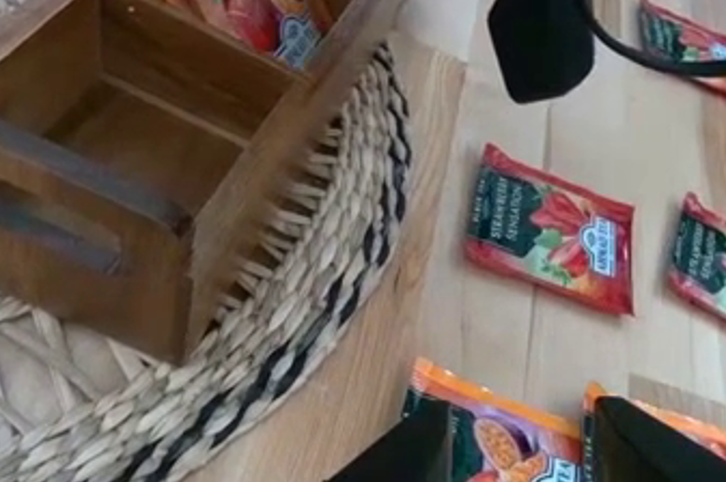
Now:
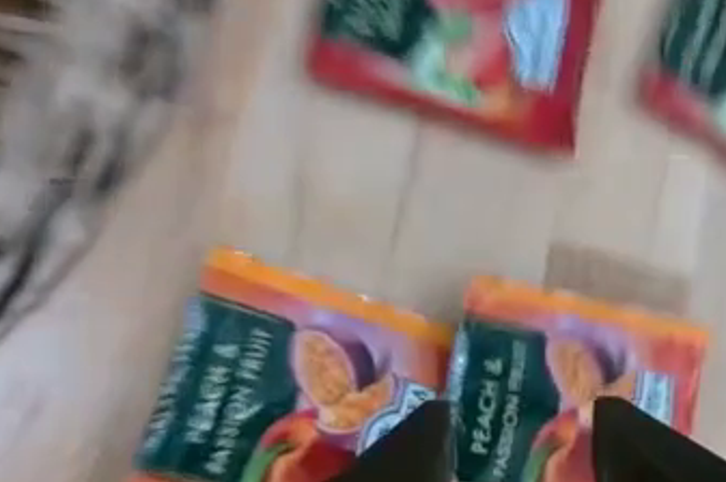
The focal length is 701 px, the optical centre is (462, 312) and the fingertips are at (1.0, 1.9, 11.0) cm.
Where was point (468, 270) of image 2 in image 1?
[580, 387]
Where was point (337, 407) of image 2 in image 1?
[510, 471]
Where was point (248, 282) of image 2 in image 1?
[439, 384]
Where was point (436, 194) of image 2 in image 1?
[551, 339]
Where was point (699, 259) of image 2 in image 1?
out of view
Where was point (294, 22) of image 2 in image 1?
[449, 232]
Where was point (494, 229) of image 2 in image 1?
[591, 363]
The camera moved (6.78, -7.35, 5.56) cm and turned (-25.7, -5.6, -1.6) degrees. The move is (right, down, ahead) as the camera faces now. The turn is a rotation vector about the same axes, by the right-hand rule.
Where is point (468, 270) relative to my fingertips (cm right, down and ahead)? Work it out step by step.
Match in image 1: (580, 387)
Lens distortion: small
Corrected for the turn = (580, 387) rotated by (25.7, 5.6, 1.6) degrees = (664, 65)
Shift in y = 65 - 270 = -205 px
Pixels from centre = 65 - 312 = -247 px
Depth = (focal length × move down - pixels from centre × move ahead) / shift = (701 × (-7.35) - (-247) × 5.56) / (-205) = (-5152.35 - (-1373.32)) / (-205) = -3779.03 / (-205) = 18.4 cm
Right of the camera = (x - centre x) × depth / focal length = (468 - 462) × 18.4 / 701 = 0.2 cm
Down from the camera = (y - centre y) × depth / focal length = (270 - 312) × 18.4 / 701 = -1.1 cm
From the fingertips = (right, down, depth) - fingertips = (0.2, -1.1, 18.4) - (1.0, 1.9, 11.0) = (-0.8, -3.0, 7.4) cm
Between the fingers? no
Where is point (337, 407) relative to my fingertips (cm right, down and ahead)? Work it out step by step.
Match in image 1: (510, 471)
Lens distortion: small
Corrected for the turn = (510, 471) rotated by (25.7, 5.6, 1.6) degrees = (581, 153)
Shift in y = 153 - 407 = -254 px
Pixels from centre = 153 - 312 = -159 px
Depth = (focal length × move down - pixels from centre × move ahead) / shift = (701 × (-7.35) - (-159) × 5.56) / (-254) = (-5152.35 - (-884.04)) / (-254) = -4268.31 / (-254) = 16.8 cm
Right of the camera = (x - centre x) × depth / focal length = (337 - 462) × 16.8 / 701 = -3.0 cm
Down from the camera = (y - centre y) × depth / focal length = (407 - 312) × 16.8 / 701 = 2.3 cm
From the fingertips = (right, down, depth) - fingertips = (-3.0, 2.3, 16.8) - (1.0, 1.9, 11.0) = (-4.0, 0.4, 5.8) cm
Between the fingers? no
